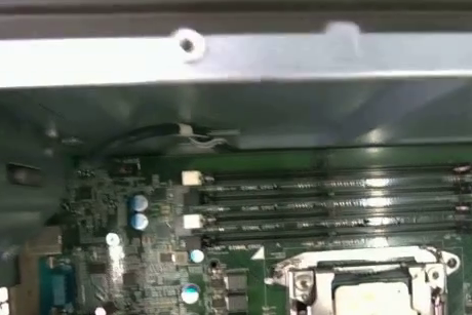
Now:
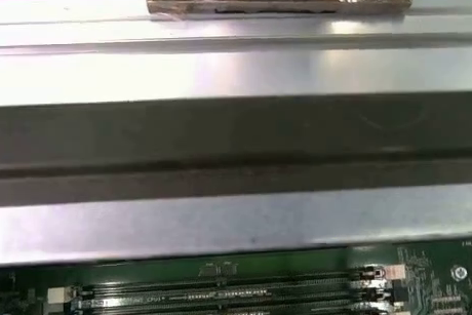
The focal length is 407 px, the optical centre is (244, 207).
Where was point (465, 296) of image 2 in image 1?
out of view
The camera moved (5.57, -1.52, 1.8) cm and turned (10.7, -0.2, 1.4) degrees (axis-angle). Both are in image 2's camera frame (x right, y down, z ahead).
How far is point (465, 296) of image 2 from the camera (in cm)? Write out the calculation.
In image 1: out of view, so can't triangulate
Estimated depth ≈ 20.2 cm
